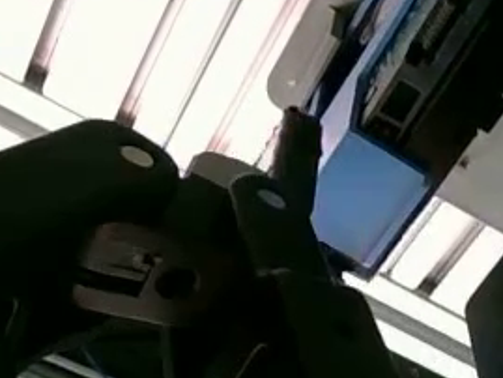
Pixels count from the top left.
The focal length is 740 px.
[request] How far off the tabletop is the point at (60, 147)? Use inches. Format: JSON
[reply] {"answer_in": 8.3}
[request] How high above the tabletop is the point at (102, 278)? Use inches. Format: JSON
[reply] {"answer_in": 8.7}
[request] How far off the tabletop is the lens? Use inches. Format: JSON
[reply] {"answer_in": 11.9}
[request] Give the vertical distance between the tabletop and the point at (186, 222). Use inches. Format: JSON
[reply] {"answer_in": 8.2}
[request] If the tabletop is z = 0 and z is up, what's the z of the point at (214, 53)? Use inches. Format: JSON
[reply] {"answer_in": 0.0}
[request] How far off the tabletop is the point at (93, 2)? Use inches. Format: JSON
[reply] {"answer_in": 0.0}
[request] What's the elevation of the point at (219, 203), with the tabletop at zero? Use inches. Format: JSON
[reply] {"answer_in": 8.0}
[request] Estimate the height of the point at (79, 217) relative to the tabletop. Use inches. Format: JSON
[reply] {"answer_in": 8.7}
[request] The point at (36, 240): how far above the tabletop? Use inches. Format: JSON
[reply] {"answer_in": 9.0}
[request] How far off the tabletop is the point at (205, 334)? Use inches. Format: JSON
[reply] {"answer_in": 8.6}
